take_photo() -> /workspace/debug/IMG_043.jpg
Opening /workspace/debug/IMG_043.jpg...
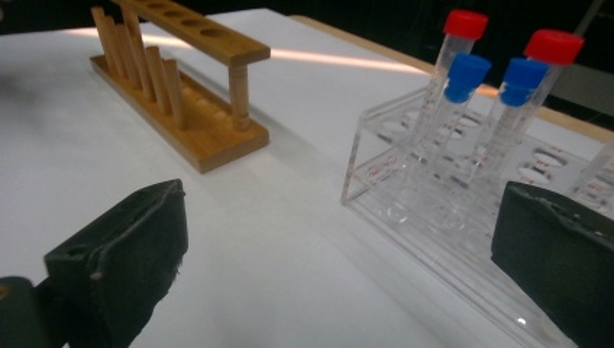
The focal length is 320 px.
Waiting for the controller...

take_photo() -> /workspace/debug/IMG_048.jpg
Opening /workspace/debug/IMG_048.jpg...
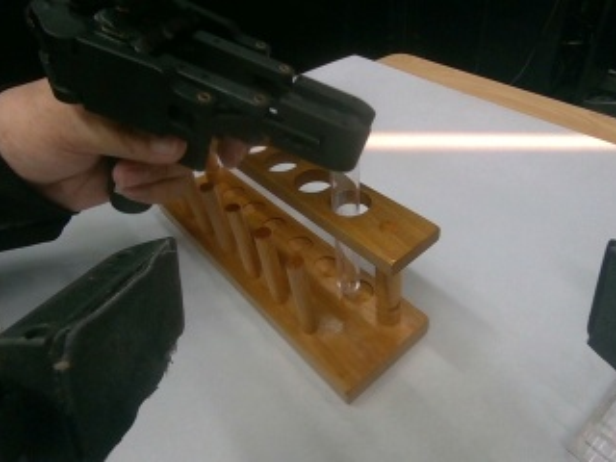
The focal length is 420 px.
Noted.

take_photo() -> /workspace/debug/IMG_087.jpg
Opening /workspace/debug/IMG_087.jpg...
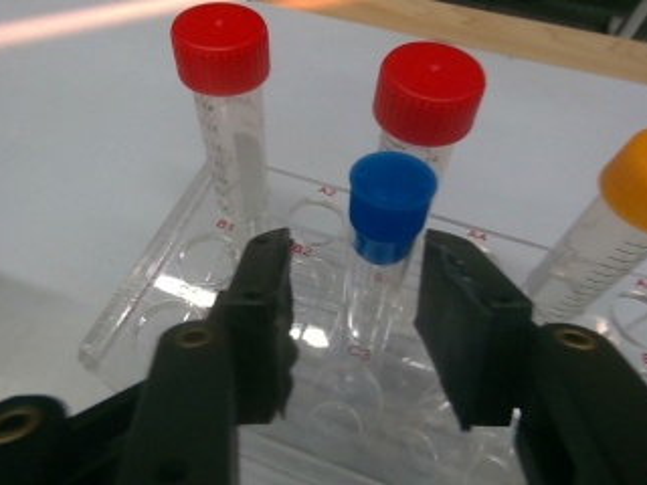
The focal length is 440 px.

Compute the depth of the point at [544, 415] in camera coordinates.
66 millimetres.
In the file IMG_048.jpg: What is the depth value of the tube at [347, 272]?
250 millimetres.
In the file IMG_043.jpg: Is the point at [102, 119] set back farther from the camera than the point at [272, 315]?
Yep.
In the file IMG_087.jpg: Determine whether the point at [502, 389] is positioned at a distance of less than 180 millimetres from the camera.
Yep.
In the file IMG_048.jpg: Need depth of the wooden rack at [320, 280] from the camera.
275 millimetres.
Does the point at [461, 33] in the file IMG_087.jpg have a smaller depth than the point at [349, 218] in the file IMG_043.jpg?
Nope.
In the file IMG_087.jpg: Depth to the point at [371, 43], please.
314 millimetres.
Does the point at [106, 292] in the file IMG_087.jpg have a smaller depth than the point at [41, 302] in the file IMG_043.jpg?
Nope.
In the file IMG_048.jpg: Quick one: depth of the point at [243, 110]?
168 millimetres.
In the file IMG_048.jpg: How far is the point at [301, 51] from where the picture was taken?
1380 millimetres.
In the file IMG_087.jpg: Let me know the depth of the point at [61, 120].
253 millimetres.
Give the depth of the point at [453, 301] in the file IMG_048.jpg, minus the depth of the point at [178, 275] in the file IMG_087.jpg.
146 millimetres.
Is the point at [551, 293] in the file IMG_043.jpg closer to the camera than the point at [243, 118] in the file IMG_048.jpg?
Yep.
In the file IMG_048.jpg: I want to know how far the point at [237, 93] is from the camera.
168 millimetres.
